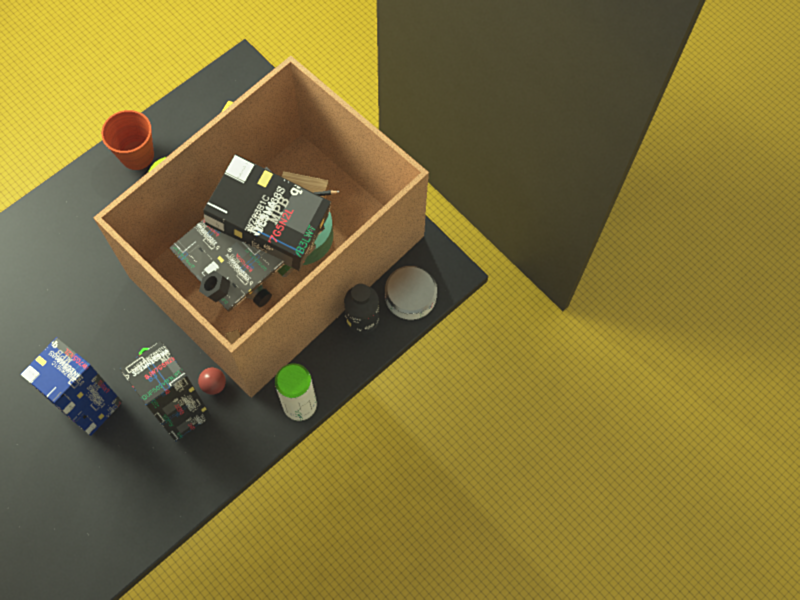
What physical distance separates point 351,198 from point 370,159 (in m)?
0.128

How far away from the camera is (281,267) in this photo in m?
1.586

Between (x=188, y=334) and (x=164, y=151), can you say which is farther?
(x=164, y=151)

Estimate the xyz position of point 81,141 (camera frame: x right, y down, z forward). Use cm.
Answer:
(-82.5, -41.0, 260.9)

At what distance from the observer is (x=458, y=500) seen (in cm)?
227.1

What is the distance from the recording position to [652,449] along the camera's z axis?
232.0 cm

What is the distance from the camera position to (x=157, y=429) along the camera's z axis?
158.7cm

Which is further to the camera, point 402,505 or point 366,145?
point 402,505

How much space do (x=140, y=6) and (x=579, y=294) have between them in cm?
143.3

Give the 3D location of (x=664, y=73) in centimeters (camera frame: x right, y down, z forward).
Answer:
(40.2, -34.5, 153.3)

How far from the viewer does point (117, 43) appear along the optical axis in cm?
272.4

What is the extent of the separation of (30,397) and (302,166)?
59.2cm

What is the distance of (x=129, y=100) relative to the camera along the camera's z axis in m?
2.657

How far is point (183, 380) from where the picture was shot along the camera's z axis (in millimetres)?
1407

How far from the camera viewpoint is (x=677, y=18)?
142.8 centimetres

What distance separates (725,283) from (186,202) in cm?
142.5
